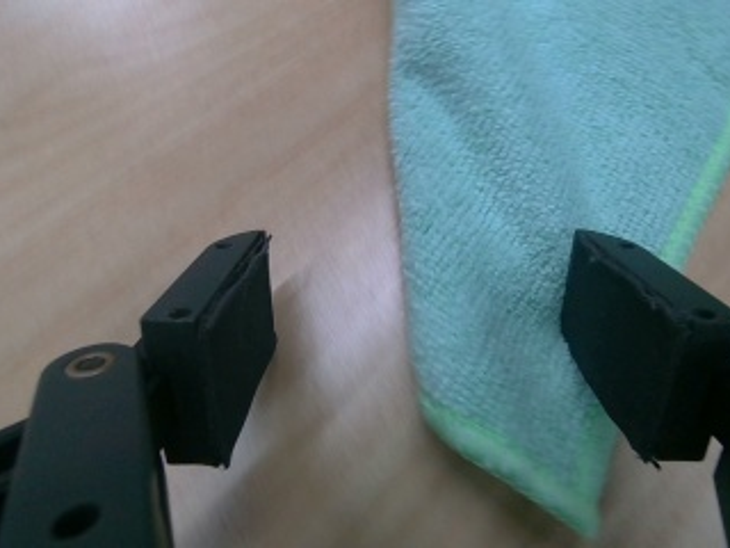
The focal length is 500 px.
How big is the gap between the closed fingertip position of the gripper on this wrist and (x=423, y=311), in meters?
0.019

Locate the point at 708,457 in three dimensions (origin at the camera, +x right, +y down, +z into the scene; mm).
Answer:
(65, 35, 90)

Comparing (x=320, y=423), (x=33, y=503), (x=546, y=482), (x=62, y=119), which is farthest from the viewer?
(x=62, y=119)

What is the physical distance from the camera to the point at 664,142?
0.340 ft

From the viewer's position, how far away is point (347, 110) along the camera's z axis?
0.423 feet

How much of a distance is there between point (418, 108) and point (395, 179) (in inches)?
0.66

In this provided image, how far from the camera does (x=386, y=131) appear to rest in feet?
0.411

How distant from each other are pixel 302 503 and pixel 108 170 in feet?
0.307

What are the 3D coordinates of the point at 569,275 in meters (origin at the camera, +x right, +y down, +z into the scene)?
(0.037, 0.000, 0.088)

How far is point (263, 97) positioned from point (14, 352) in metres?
0.084

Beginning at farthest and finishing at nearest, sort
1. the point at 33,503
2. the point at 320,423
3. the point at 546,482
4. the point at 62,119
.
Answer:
the point at 62,119 → the point at 320,423 → the point at 546,482 → the point at 33,503

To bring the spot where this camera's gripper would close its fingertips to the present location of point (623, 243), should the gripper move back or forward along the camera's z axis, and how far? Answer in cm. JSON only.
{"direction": "back", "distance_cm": 3.0}

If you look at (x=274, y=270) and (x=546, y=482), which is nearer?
(x=546, y=482)

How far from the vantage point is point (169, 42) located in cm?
14.1

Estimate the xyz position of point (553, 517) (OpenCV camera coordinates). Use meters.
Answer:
(0.032, 0.041, 0.082)

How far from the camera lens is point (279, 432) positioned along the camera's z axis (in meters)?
0.102

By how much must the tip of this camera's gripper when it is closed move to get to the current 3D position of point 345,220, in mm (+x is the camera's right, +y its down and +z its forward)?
(-20, -15, 7)

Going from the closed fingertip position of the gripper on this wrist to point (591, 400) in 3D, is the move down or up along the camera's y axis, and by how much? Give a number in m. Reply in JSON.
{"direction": "down", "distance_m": 0.020}

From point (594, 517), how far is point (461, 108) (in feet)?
0.276

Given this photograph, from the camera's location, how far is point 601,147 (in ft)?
0.341

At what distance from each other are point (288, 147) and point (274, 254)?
0.096 feet

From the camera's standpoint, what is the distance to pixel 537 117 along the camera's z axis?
0.107 metres

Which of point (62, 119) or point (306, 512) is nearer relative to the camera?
point (306, 512)

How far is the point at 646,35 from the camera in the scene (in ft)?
0.393

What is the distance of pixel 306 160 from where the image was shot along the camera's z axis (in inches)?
4.90

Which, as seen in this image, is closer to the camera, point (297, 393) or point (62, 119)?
point (297, 393)
